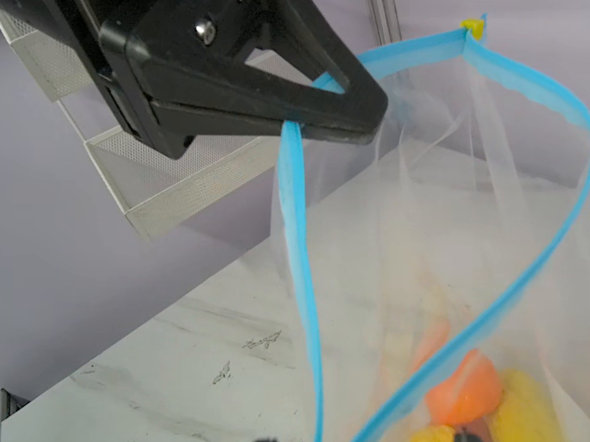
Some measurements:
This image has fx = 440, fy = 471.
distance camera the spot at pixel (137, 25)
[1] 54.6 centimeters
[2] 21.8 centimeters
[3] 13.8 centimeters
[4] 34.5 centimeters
3
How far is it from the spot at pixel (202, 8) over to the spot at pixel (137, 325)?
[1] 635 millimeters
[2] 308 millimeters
1
